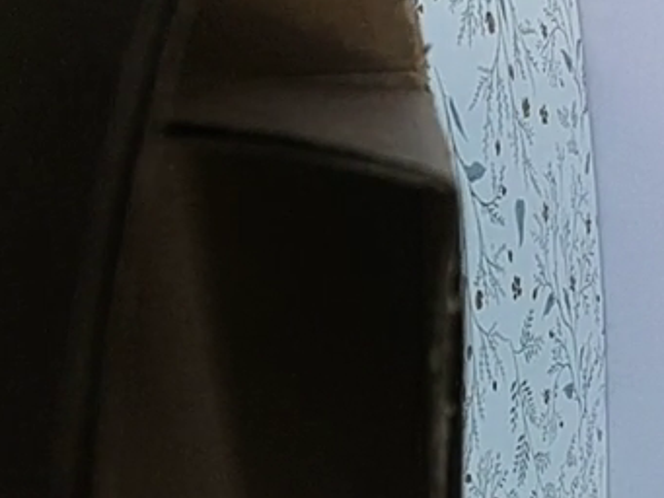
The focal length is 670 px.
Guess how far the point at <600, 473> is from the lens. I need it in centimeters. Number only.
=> 62.3
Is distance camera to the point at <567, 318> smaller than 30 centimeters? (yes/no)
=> No.
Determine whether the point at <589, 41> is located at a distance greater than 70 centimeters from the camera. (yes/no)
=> No.
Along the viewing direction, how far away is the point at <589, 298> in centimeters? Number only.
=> 57.3
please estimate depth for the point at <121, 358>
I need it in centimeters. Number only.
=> 14.0
